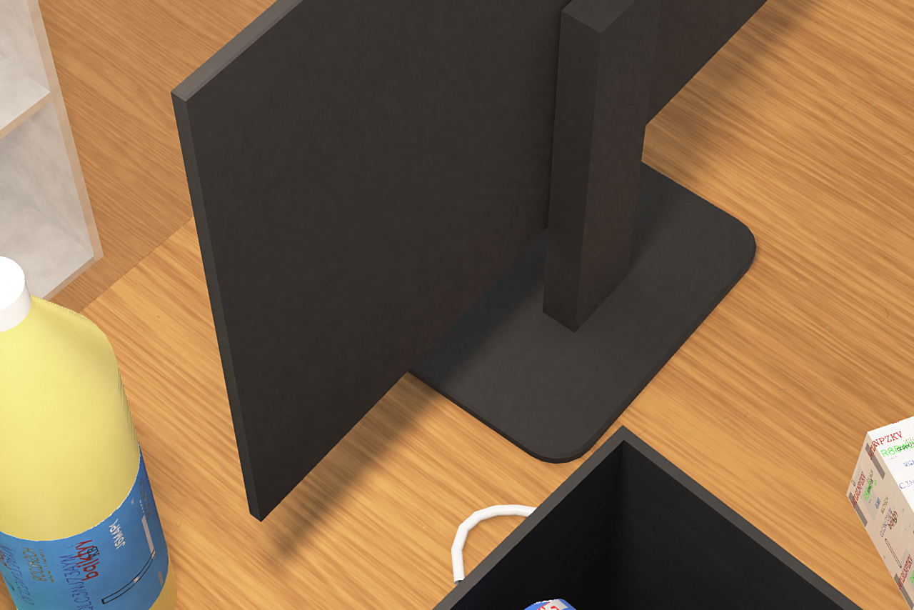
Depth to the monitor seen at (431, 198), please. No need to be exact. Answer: approximately 97 cm
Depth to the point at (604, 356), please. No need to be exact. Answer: approximately 118 cm
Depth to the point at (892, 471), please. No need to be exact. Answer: approximately 106 cm
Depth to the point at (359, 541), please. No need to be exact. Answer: approximately 112 cm
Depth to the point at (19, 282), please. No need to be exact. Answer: approximately 84 cm
